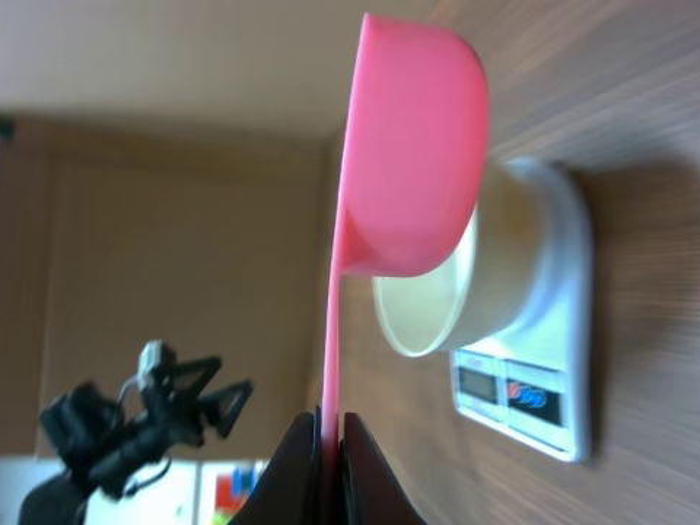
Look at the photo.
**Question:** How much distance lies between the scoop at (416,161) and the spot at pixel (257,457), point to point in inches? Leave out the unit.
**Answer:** 45

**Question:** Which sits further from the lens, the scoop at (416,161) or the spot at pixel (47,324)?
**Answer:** spot at pixel (47,324)

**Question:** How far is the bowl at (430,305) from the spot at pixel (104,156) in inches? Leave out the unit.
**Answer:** 37

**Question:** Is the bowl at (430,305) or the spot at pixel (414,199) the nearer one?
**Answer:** spot at pixel (414,199)

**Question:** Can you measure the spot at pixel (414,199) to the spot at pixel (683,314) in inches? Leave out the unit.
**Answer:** 9

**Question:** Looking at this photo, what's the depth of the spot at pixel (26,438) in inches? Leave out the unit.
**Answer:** 40

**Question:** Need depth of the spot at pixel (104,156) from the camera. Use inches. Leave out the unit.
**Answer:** 42

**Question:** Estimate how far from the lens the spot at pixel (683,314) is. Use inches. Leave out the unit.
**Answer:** 11

